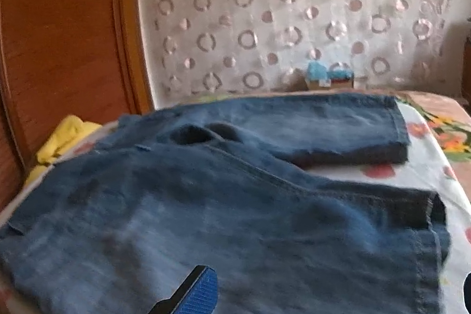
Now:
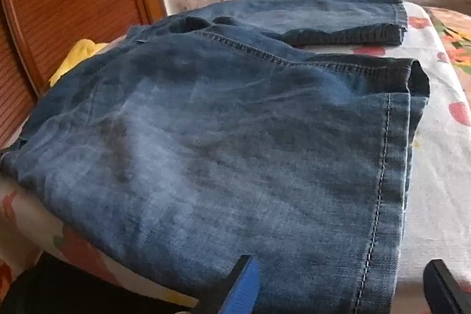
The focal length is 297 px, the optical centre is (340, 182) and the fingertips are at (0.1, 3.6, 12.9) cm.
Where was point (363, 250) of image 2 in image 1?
out of view
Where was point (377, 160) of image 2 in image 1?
[414, 306]
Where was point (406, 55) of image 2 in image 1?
[418, 177]
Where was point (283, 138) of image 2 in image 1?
[321, 288]
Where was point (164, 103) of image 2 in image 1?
[175, 228]
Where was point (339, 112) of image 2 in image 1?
[373, 260]
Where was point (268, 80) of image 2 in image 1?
[288, 214]
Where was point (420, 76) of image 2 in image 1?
[437, 205]
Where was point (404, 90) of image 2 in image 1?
[427, 225]
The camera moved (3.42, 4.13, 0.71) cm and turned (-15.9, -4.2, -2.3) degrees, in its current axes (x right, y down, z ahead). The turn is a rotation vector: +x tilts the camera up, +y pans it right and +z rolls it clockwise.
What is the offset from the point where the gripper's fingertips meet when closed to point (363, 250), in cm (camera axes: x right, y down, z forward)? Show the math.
Match in image 1: out of view, so can't triangulate
Depth: about 12.5 cm
Right of the camera = (x - centre x) * depth / focal length = (363 - 340) * 12.5 / 297 = 1.0 cm
Down from the camera = (y - centre y) * depth / focal length = (250 - 182) * 12.5 / 297 = 2.9 cm
Offset = (right, down, depth) - fingertips = (1.0, 2.9, 12.5) - (0.1, 3.6, 12.9) = (0.9, -0.7, -0.4) cm
Is that point where the fingertips would close? yes
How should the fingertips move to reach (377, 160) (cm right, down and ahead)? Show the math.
Match in image 1: (414, 306)
Lens distortion: too large to triangulate
Depth: about 16.5 cm
Right of the camera = (x - centre x) * depth / focal length = (377 - 340) * 16.5 / 297 = 2.1 cm
Down from the camera = (y - centre y) * depth / focal length = (160 - 182) * 16.5 / 297 = -1.2 cm
Offset = (right, down, depth) - fingertips = (2.1, -1.2, 16.5) - (0.1, 3.6, 12.9) = (2.0, -4.8, 3.6) cm
Is that point where the fingertips would close? no
